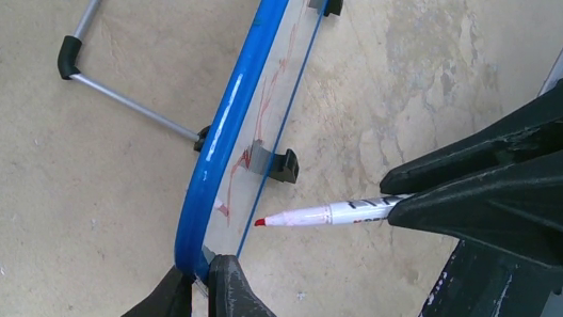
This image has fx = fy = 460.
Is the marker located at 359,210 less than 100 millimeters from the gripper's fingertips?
yes

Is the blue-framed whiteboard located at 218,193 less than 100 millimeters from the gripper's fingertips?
yes

